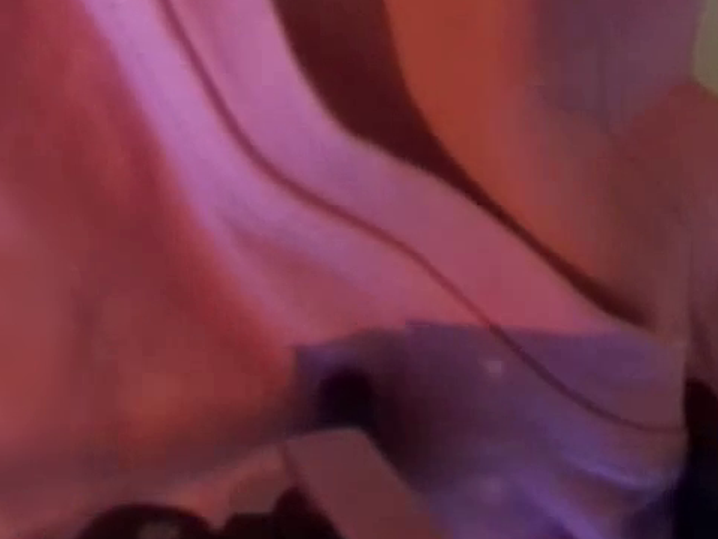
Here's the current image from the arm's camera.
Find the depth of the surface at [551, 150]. 143 mm
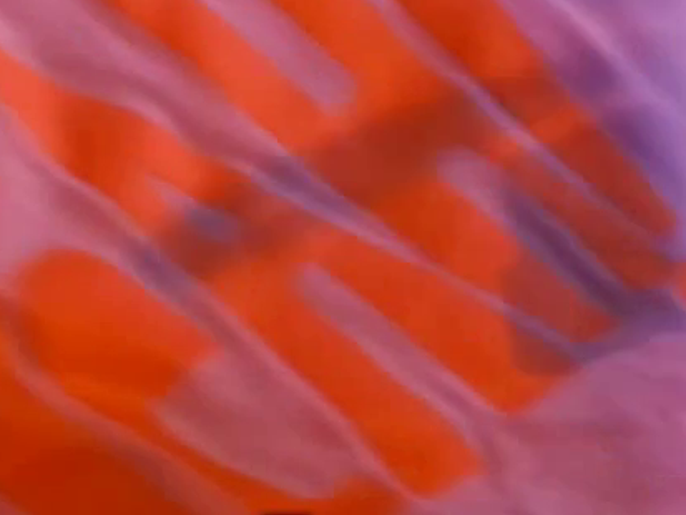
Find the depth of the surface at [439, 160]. 182 mm
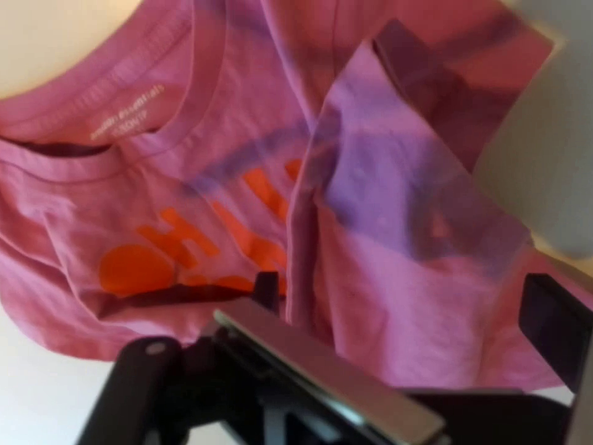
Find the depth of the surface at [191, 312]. 240 mm
